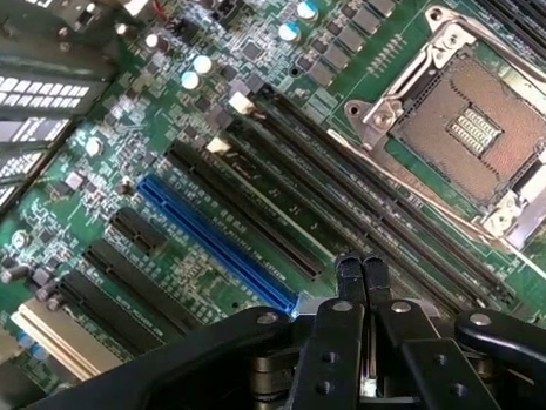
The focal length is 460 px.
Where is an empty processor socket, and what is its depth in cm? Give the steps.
Position in the image: (474, 130)
Opposite edges: (425, 89), (524, 172)
Size in pixels = √((524 - 425)² + (172 - 89)²) = 129 px
Physical size ≈ 5.7 cm
Distance = focal length · physical size / size in pixels = 460 · 5.7 / 129 = 20.3 cm
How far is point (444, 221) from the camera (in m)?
0.21
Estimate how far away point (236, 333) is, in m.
0.10
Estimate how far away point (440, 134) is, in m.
0.21
